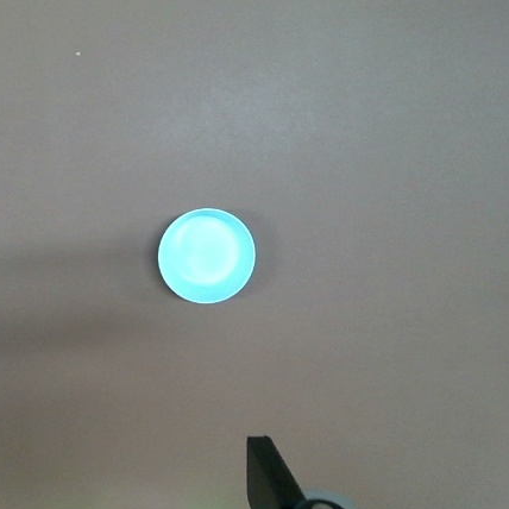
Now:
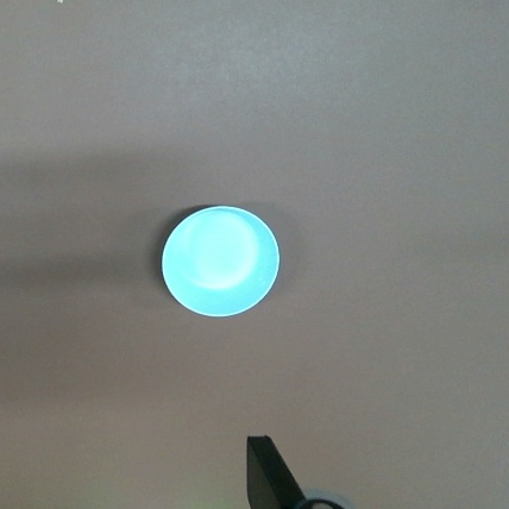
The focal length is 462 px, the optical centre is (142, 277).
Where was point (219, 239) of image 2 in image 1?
[206, 240]
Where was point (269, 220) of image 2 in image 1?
[246, 220]
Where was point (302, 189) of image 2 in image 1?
[273, 198]
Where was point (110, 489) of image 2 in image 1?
[112, 479]
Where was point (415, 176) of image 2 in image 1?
[365, 186]
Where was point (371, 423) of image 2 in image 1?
[348, 410]
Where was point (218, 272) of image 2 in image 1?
[206, 269]
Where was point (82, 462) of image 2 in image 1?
[88, 451]
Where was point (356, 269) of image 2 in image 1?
[322, 265]
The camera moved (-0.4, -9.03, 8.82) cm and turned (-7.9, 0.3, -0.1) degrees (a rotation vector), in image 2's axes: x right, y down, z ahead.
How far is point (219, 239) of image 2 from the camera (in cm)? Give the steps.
Match in image 1: (206, 240)
Lens distortion: small
With the camera's turn undone = (206, 240) rotated by (7.9, -0.3, 0.1) degrees = (205, 175)
Disparity in y = 175 − 239 = -64 px
Pixels from centre = 175 − 277 = -102 px
Depth = (focal length × move down − pixels from centre × move ahead) ÷ disparity = (462 × (-9.03) − (-102) × 8.82) ÷ (-64) = (-4171.86 − (-899.64)) ÷ (-64) = -3272.22 ÷ (-64) = 51.1 cm
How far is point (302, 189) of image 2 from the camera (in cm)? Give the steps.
Match in image 1: (273, 198)
Lens distortion: small
With the camera's turn undone = (273, 198) rotated by (7.9, -0.3, 0.1) degrees = (275, 131)
Disparity in y = 131 − 189 = -58 px
Pixels from centre = 131 − 277 = -146 px
Depth = (focal length × move down − pixels from centre × move ahead) ÷ disparity = (462 × (-9.03) − (-146) × 8.82) ÷ (-58) = (-4171.86 − (-1287.72)) ÷ (-58) = -2884.14 ÷ (-58) = 49.7 cm
